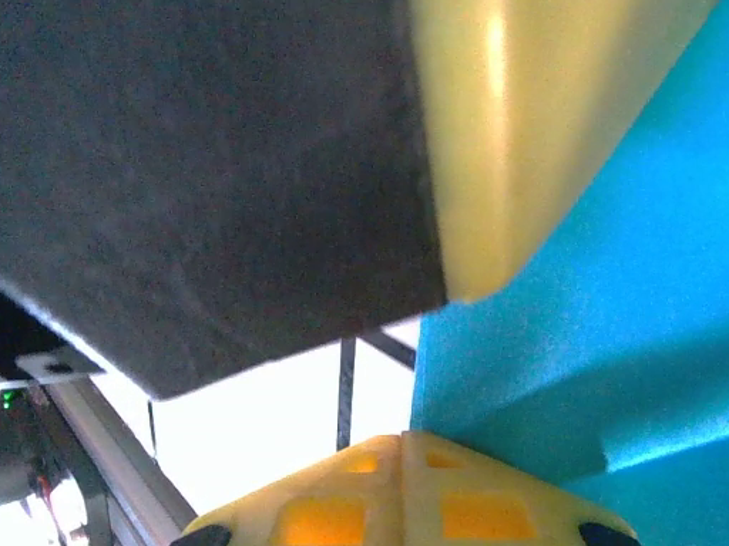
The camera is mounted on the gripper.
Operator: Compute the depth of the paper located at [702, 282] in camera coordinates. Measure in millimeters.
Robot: 56
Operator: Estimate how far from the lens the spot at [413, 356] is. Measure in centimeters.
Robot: 9.1
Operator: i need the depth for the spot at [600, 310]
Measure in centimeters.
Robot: 6.4
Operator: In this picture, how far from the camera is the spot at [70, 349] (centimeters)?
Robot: 6.3
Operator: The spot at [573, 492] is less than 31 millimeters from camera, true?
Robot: no
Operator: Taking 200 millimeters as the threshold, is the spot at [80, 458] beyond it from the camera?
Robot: yes
